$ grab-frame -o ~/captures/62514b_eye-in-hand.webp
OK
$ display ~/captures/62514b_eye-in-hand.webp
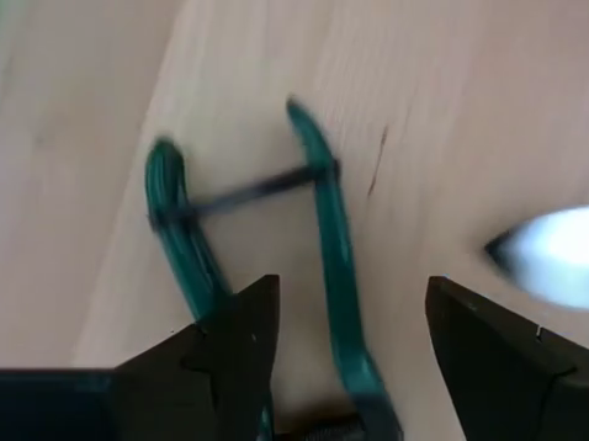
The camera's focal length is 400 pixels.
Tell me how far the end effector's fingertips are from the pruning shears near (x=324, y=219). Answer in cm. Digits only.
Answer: 2.4
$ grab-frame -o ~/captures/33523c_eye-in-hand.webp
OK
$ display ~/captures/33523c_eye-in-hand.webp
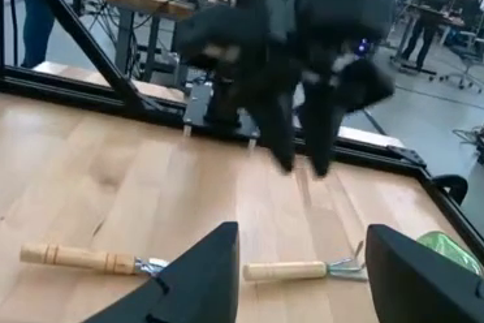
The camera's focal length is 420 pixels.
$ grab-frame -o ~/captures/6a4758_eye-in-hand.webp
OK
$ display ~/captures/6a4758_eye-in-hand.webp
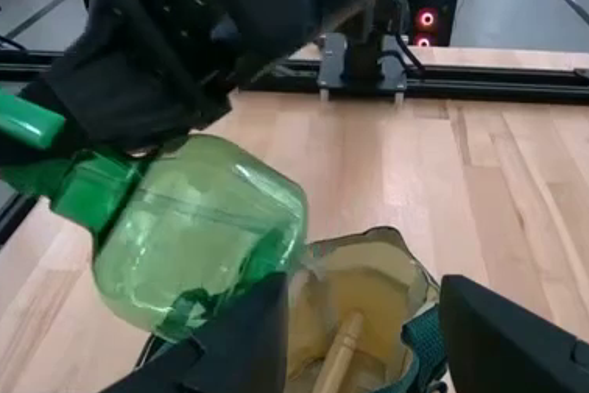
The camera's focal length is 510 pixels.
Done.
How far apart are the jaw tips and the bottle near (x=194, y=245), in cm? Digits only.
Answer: 8.1
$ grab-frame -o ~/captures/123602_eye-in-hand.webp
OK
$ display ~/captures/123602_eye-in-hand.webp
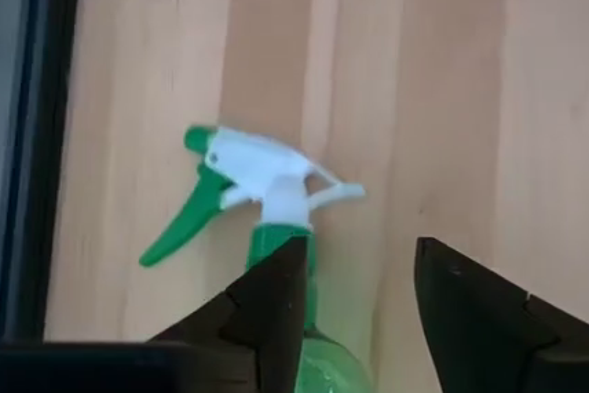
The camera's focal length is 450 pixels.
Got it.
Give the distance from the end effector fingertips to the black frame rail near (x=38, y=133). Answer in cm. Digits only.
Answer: 22.9
